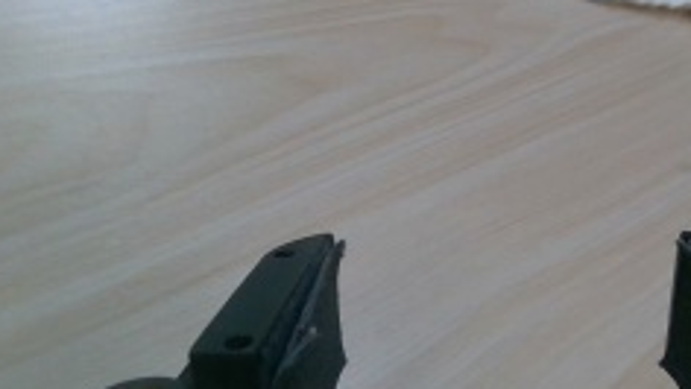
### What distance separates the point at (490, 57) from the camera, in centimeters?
26

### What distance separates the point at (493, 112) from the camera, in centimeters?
24

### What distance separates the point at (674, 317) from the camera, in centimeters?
9

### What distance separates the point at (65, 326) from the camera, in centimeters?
15

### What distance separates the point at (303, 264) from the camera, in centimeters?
9

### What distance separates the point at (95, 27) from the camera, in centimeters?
22

